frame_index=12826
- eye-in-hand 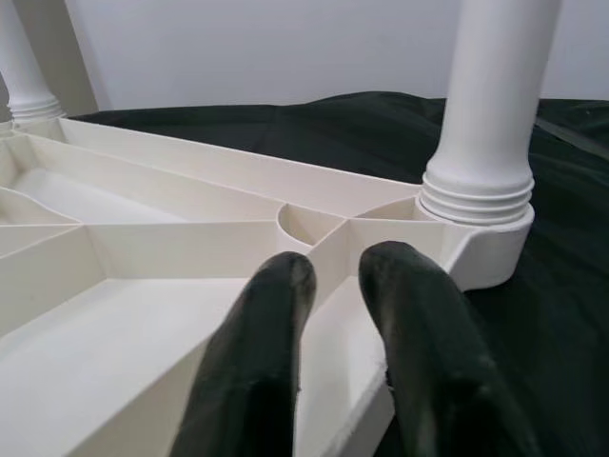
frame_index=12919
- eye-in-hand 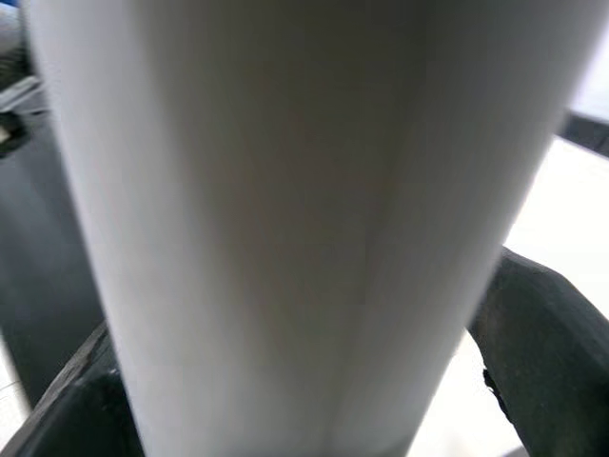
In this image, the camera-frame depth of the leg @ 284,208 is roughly 4.0 centimeters.
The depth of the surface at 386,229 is 4.2 centimeters.
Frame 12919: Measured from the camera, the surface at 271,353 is 4.7 centimeters away.
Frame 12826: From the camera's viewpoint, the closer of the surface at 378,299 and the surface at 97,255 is the surface at 378,299.
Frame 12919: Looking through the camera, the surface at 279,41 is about 3.4 centimeters away.
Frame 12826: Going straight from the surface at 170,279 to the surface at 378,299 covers 14.9 centimeters.
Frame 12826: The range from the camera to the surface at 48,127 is 45.0 centimeters.
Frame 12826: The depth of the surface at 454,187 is 17.8 centimeters.
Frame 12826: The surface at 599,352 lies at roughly 15.8 centimeters from the camera.
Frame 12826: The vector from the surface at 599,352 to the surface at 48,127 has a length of 54.2 centimeters.
